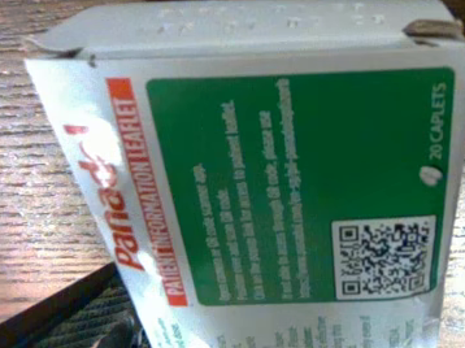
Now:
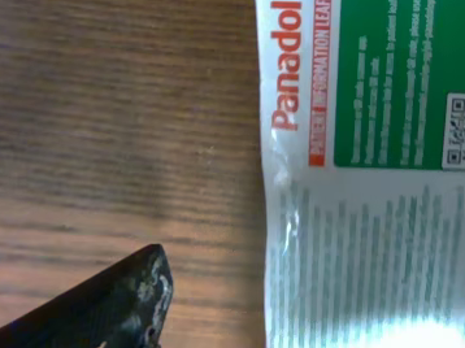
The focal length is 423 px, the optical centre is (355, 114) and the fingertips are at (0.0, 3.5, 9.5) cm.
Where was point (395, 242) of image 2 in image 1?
out of view
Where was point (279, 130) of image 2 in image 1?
[128, 268]
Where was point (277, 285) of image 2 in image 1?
out of view
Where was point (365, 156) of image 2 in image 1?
[236, 293]
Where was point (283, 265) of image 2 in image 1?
out of view
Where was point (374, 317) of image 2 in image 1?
out of view
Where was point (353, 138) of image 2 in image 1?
[216, 276]
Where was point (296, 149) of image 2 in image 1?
[152, 290]
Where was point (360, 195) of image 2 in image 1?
[240, 329]
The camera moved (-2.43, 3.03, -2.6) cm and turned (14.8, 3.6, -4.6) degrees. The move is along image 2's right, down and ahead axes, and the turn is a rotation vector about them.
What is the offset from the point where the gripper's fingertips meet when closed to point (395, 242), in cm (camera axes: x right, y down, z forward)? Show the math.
Match in image 1: out of view, so can't triangulate
Depth ≈ 8.0 cm
Right of the camera = (x - centre x) · depth / focal length = (395 - 355) · 8.0 / 423 = 0.8 cm
Down from the camera = (y - centre y) · depth / focal length = (242 - 114) · 8.0 / 423 = 2.4 cm
From the fingertips = (right, down, depth) - fingertips = (0.8, 2.4, 8.0) - (0.0, 3.5, 9.5) = (0.8, -1.1, -1.5) cm
Between the fingers? maybe
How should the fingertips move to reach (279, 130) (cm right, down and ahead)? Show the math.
Match in image 1: (128, 268)
Lens distortion: small
Corrected for the turn = (128, 268) rotated by (-14.8, -3.6, 4.6) degrees = (38, 393)
Shift in y = 393 - 130 = 263 px
Pixels from centre = 393 - 114 = 279 px
Depth = (focal length · move down - pixels from centre · move ahead) / shift = (423 · 3.03 - 279 · (-2.6)) / 263 = (1281.69 - (-725.4)) / 263 = 2007.09 / 263 = 7.6 cm
Right of the camera = (x - centre x) · depth / focal length = (279 - 355) · 7.6 / 423 = -1.4 cm
Down from the camera = (y - centre y) · depth / focal length = (130 - 114) · 7.6 / 423 = 0.3 cm
From the fingertips = (right, down, depth) - fingertips = (-1.4, 0.3, 7.6) - (0.0, 3.5, 9.5) = (-1.4, -3.2, -1.9) cm
Between the fingers? no
